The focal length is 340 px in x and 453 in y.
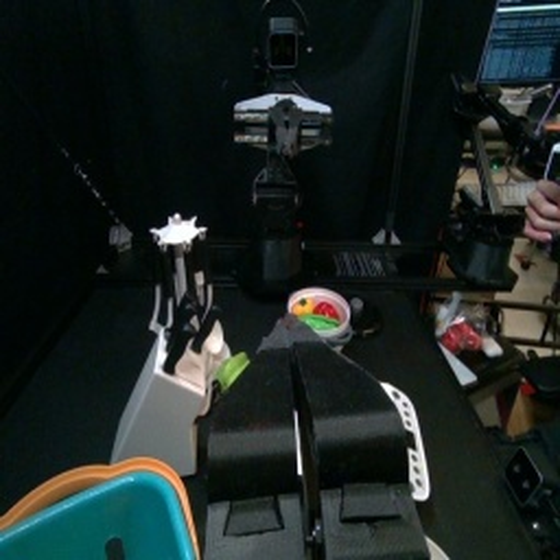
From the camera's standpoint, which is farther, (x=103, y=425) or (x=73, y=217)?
(x=73, y=217)

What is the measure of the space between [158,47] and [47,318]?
514 mm

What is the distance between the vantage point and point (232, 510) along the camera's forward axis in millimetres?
70

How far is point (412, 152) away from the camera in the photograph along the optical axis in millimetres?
891

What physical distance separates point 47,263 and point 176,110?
39.4cm

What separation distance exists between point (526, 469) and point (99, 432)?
1.891ft

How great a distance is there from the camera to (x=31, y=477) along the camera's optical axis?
44.1 cm

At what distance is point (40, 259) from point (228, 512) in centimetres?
74.9

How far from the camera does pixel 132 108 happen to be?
843mm

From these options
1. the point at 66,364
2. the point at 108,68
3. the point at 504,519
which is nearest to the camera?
the point at 504,519

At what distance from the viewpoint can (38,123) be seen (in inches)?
25.48

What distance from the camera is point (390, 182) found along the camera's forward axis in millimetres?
901

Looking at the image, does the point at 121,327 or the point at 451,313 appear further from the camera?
the point at 451,313

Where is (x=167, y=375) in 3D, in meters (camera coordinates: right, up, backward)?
(-0.131, -0.080, -0.394)

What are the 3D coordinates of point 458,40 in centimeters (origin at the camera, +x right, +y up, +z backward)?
(41.8, 43.0, -80.2)

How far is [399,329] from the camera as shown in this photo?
669 millimetres

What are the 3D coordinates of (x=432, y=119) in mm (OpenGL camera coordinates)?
(382, 311, -864)

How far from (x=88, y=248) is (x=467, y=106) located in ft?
2.794

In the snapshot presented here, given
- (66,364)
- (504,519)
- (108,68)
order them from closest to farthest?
(504,519) → (66,364) → (108,68)

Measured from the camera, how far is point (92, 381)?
559mm

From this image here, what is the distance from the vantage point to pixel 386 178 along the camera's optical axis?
904mm

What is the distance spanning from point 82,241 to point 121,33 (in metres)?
0.374
